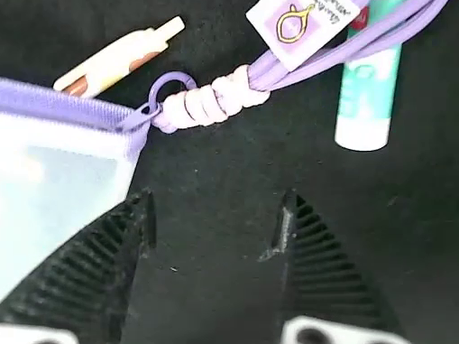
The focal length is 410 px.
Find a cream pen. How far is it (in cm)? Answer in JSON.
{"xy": [119, 54], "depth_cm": 17.3}
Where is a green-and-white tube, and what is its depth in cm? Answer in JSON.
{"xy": [367, 72], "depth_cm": 16.4}
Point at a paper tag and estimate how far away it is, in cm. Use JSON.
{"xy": [301, 2], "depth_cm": 14.8}
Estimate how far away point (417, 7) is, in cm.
14.7
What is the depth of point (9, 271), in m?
0.236
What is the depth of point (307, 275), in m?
0.095
